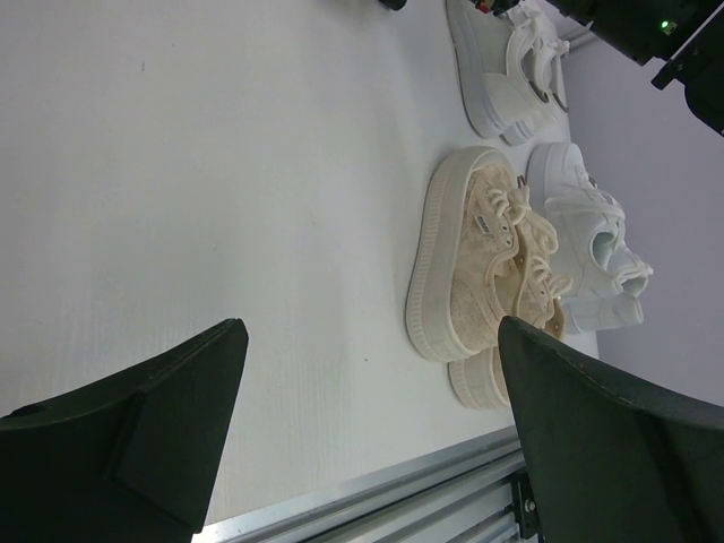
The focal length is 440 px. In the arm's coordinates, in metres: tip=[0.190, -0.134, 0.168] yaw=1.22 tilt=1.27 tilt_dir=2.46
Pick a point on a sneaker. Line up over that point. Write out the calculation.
Sneaker: pixel (456, 311)
Where the gripper would land: (178, 353)
Error right in the picture: about 0.212 m
Error up in the picture: about 0.046 m
Picture right, in the arm's axes = (cos(yaw), sin(yaw)) = (cos(1.22), sin(1.22)) = (0.344, 0.939)
Picture up, in the arm's axes = (-sin(yaw), cos(yaw)) = (-0.939, 0.344)
Move = error right * picture right + error up * picture up = 0.212 * (0.344, 0.939) + 0.046 * (-0.939, 0.344) = (0.030, 0.215) m
Goal = tip + move = (0.190, -0.134) + (0.030, 0.215) = (0.220, 0.081) m
Length of the move = sqrt(0.030^2 + 0.215^2) = 0.217 m
Lined up to begin with (within 0.02 m)? 0.217 >= 0.02, so no
